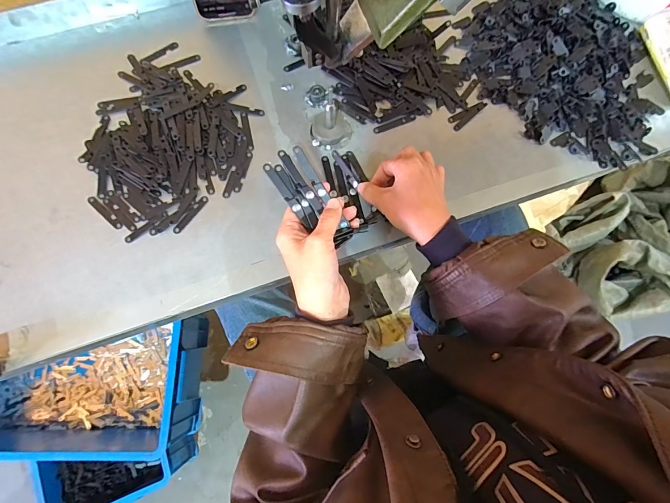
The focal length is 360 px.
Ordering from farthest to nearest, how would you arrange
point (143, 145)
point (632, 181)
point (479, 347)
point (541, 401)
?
point (632, 181)
point (143, 145)
point (479, 347)
point (541, 401)

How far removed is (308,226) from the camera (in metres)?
0.347

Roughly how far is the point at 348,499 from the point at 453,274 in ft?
0.622

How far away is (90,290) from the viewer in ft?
1.236

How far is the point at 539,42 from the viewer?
1.502ft

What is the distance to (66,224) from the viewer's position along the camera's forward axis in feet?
1.298

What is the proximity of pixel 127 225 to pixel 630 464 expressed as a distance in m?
0.455

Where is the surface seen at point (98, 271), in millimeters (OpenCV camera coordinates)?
(-252, 21, 382)

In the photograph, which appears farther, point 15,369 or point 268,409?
point 15,369

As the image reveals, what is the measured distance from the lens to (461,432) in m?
0.257

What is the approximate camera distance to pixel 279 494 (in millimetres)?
290

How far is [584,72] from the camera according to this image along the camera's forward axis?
0.452 m

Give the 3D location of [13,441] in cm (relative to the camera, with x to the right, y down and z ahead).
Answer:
(-74.4, 44.0, 83.0)

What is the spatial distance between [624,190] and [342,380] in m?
1.289

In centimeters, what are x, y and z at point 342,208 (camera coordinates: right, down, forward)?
(0.7, -4.0, 33.7)

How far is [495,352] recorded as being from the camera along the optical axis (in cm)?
31.4

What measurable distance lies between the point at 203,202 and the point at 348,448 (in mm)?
291

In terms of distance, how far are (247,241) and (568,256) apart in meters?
1.189

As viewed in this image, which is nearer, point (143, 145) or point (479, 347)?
point (479, 347)

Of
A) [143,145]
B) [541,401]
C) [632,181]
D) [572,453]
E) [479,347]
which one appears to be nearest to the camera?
[572,453]

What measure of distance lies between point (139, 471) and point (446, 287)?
99.5 centimetres

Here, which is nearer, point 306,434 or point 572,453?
point 572,453

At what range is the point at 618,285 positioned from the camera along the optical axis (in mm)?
1178
